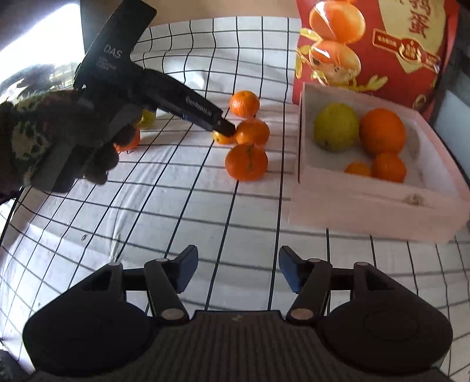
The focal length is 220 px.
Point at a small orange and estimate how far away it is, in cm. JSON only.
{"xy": [247, 161], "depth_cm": 21.6}
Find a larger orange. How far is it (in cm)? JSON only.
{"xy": [382, 132], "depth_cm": 21.4}
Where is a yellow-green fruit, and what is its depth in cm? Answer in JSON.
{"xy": [337, 124], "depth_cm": 23.2}
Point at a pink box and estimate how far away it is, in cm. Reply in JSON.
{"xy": [323, 182], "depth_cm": 15.2}
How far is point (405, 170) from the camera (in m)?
0.196
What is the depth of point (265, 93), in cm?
35.8
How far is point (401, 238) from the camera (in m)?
0.172
